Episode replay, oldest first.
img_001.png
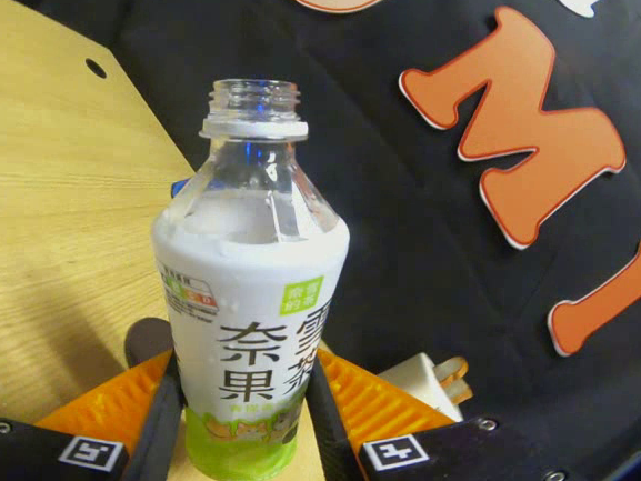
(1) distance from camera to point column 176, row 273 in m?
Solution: 0.087 m.
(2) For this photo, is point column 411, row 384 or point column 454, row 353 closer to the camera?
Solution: Point column 411, row 384.
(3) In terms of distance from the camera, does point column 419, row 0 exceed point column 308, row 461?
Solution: Yes.
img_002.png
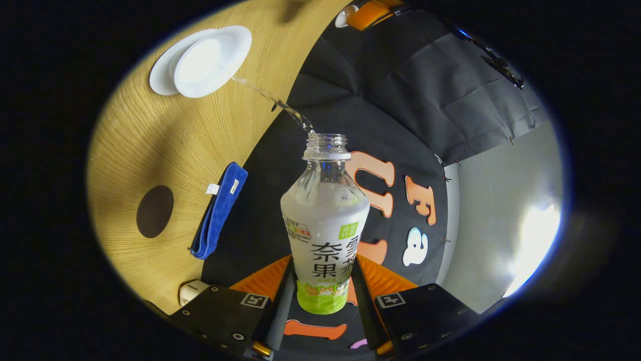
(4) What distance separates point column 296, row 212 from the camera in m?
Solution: 0.086 m.
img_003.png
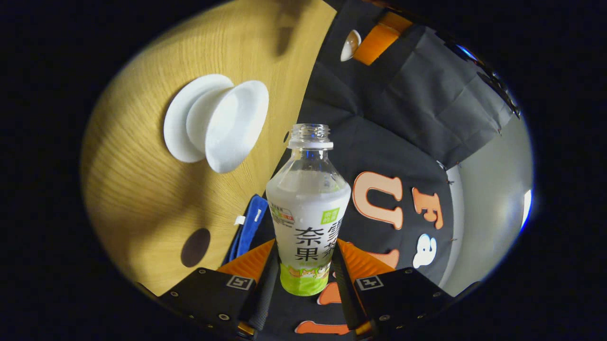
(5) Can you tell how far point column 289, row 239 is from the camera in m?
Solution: 0.093 m.
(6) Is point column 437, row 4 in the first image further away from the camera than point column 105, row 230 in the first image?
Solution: Yes.
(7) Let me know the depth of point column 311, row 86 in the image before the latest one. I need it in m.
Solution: 0.707 m.
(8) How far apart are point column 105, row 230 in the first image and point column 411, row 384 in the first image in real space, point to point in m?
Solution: 0.425 m.
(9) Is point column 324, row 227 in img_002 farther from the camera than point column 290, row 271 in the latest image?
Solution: No.
